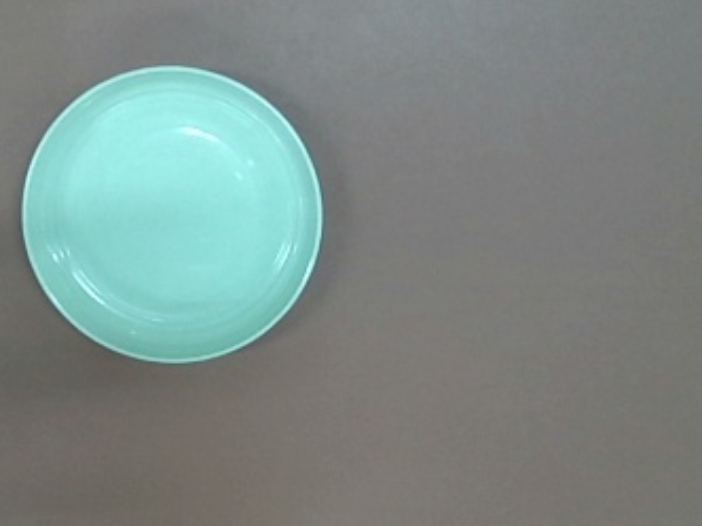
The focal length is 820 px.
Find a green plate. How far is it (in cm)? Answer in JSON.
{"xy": [170, 195], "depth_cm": 56.1}
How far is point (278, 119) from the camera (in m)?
0.531
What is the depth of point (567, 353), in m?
0.585
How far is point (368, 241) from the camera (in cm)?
57.0
